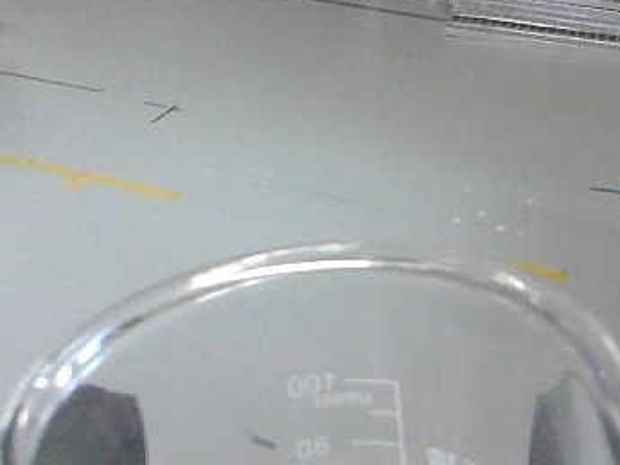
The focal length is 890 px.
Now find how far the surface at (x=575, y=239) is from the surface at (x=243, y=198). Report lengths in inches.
32.4 inches
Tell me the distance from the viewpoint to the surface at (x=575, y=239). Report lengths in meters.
2.116 meters
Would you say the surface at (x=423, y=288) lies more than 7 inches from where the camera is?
no
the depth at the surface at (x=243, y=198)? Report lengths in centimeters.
224.5 centimeters
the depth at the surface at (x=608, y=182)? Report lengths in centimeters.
235.9 centimeters
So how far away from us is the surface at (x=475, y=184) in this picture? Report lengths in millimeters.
2333 millimeters
